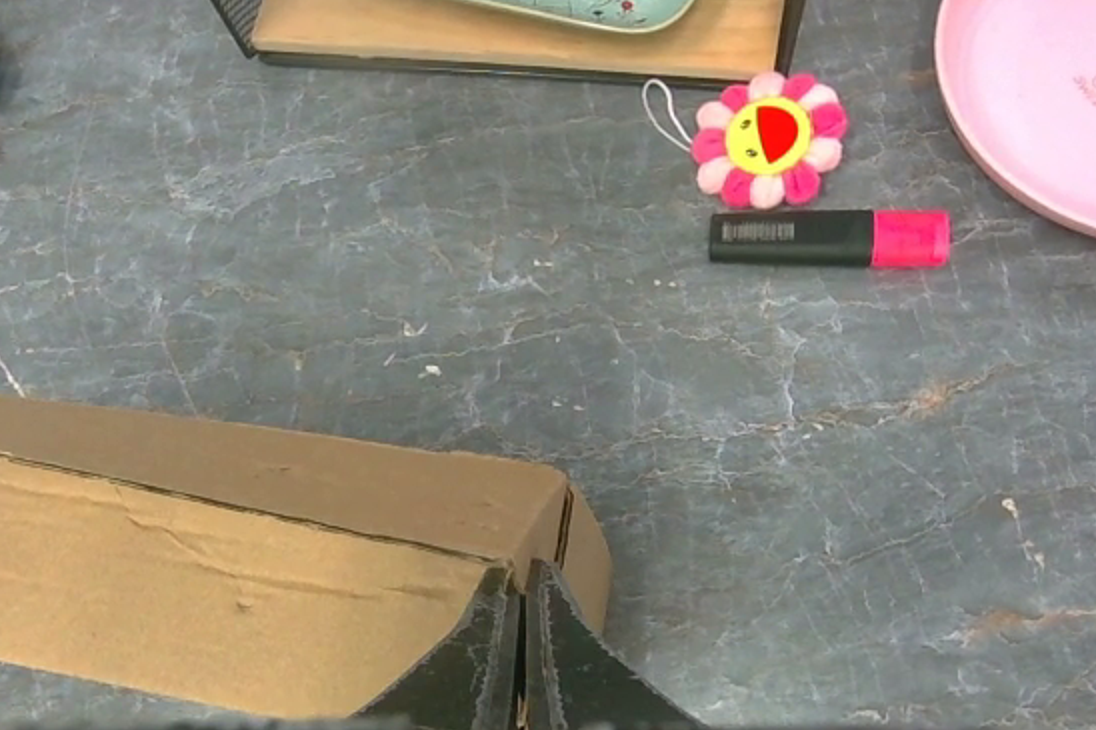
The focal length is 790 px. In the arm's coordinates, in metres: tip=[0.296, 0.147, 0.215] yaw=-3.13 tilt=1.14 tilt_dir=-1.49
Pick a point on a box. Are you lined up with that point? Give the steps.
Box: pixel (735, 35)
Going straight down, the gripper lands at: (601, 641)
Offset right in the image ≈ 0.078 m
Offset up in the image ≈ 0.294 m
Image right, in the arm's axes = (cos(yaw), sin(yaw)) = (cos(-3.13), sin(-3.13)) = (-1.000, -0.012)
Image up, in the arm's axes = (-sin(yaw), cos(yaw)) = (0.012, -1.000)
Move = offset right · image right + offset up · image up = 0.078 · (-1.000, -0.012) + 0.294 · (0.012, -1.000) = (-0.074, -0.295) m
Goal = tip + move = (0.296, 0.147) + (-0.074, -0.295) = (0.222, -0.148) m
Distance to move = √((-0.074)² + (-0.295)²) = 0.304 m
Lined up (within 0.02 m)? 0.304 ≥ 0.02, so no
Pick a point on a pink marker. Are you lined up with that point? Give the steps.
Pink marker: pixel (807, 239)
Going straight down, the gripper lands at: (601, 641)
Offset right in the image ≈ 0.102 m
Offset up in the image ≈ 0.178 m
Image right, in the arm's axes = (cos(yaw), sin(yaw)) = (cos(-3.13), sin(-3.13)) = (-1.000, -0.012)
Image up, in the arm's axes = (-sin(yaw), cos(yaw)) = (0.012, -1.000)
Move = offset right · image right + offset up · image up = 0.102 · (-1.000, -0.012) + 0.178 · (0.012, -1.000) = (-0.100, -0.179) m
Goal = tip + move = (0.296, 0.147) + (-0.100, -0.179) = (0.196, -0.032) m
Distance to move = √((-0.100)² + (-0.179)²) = 0.205 m
Lined up (within 0.02 m)? 0.205 ≥ 0.02, so no
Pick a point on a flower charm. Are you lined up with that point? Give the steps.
Flower charm: pixel (767, 139)
Going straight down, the gripper lands at: (601, 641)
Offset right in the image ≈ 0.089 m
Offset up in the image ≈ 0.230 m
Image right, in the arm's axes = (cos(yaw), sin(yaw)) = (cos(-3.13), sin(-3.13)) = (-1.000, -0.012)
Image up, in the arm's axes = (-sin(yaw), cos(yaw)) = (0.012, -1.000)
Move = offset right · image right + offset up · image up = 0.089 · (-1.000, -0.012) + 0.230 · (0.012, -1.000) = (-0.086, -0.231) m
Goal = tip + move = (0.296, 0.147) + (-0.086, -0.231) = (0.210, -0.084) m
Distance to move = √((-0.086)² + (-0.231)²) = 0.246 m
Lined up (within 0.02 m)? 0.246 ≥ 0.02, so no
